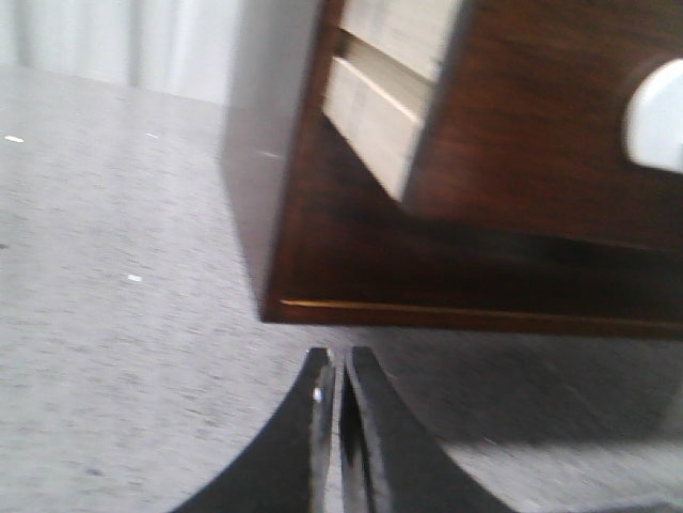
Question: Okay, the spot at [444, 159] versus the spot at [56, 399]: which one's closer to the camera?
Answer: The spot at [444, 159]

Question: For this image, determine the depth of the spot at [323, 133].
Answer: 242 millimetres

Question: How much more remote from the camera is the spot at [2, 202] than the spot at [330, 263]?
Answer: 59 millimetres

Question: In the actual world, the spot at [587, 433] is how far from the spot at [323, 133]?
Answer: 199 millimetres

